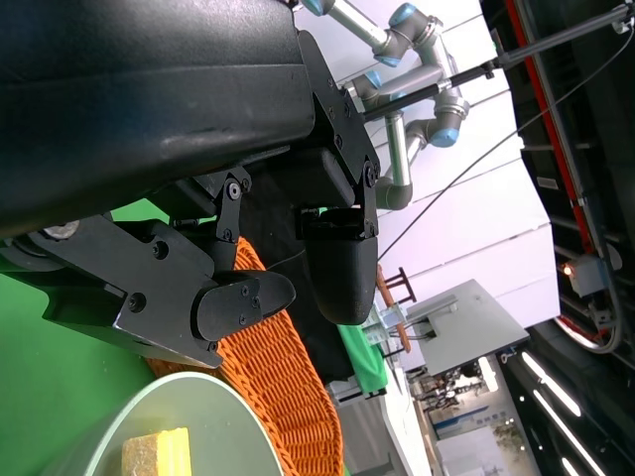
Prompt: Looking at this photo, is the spot at pixel column 397, row 438 or the spot at pixel column 447, row 299 farther from where the picture was taken? Reply in plain English.
Response: The spot at pixel column 447, row 299 is the farther one.

Prompt: Looking at this photo, is the spot at pixel column 446, row 159 or the spot at pixel column 584, row 355 farther from where the picture was taken? Reply in plain English.
Response: The spot at pixel column 584, row 355 is the farther one.

Prompt: Looking at this photo, is the spot at pixel column 424, row 256 or the spot at pixel column 304, row 413 farther from where the picture was taken? Reply in plain English.
Response: The spot at pixel column 424, row 256 is the farther one.

Prompt: How far into the scene is the spot at pixel column 449, row 163, counting from the camera, in cm? Reply in plain English.
Response: Roughly 192 cm from the viewpoint.

